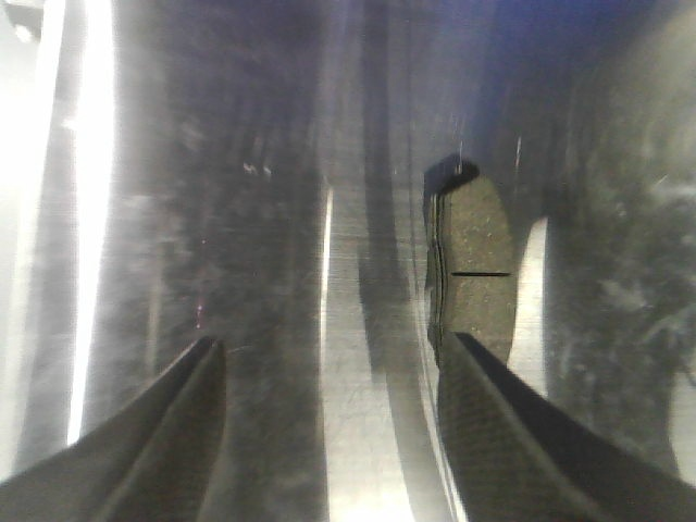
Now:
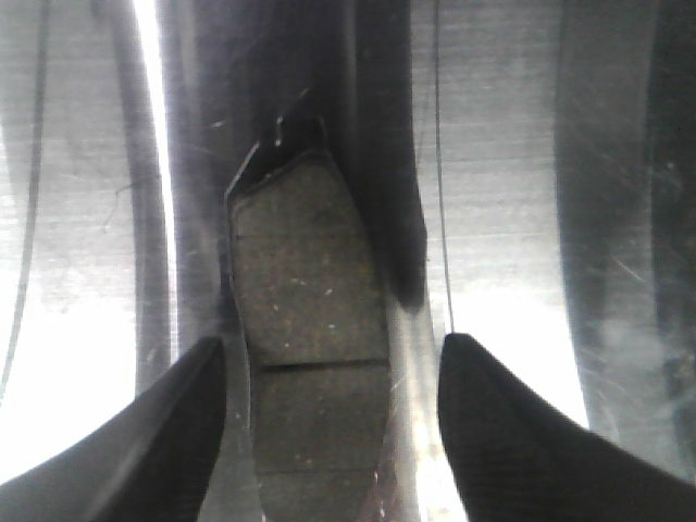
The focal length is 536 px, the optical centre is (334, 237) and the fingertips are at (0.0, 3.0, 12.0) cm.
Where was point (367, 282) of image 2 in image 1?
[506, 231]
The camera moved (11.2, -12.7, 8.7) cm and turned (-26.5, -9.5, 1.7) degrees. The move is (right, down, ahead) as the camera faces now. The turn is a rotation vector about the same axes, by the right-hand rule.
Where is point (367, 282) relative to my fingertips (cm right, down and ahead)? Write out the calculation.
In image 1: (506, 231)
Lens distortion: small
With the camera's turn undone = (506, 231) rotated by (26.5, 9.5, -1.7) degrees = (639, -58)
Parallax in y = -58 − 282 = -340 px
Pixels from centre = -58 − 237 = -295 px
Depth = (focal length × move down − pixels from centre × move ahead) / parallax = (536 × (-12.7) − (-295) × 8.7) / (-340) = (-6807.2 − (-2566.5)) / (-340) = -4240.7 / (-340) = 12.5 cm
Right of the camera = (x − centre x) × depth / focal length = (367 − 334) × 12.5 / 536 = 0.8 cm
Down from the camera = (y − centre y) × depth / focal length = (282 − 237) × 12.5 / 536 = 1.0 cm
Offset = (right, down, depth) − fingertips = (0.8, 1.0, 12.5) − (0.0, 3.0, 12.0) = (0.8, -2.0, 0.5) cm
Between the fingers? maybe
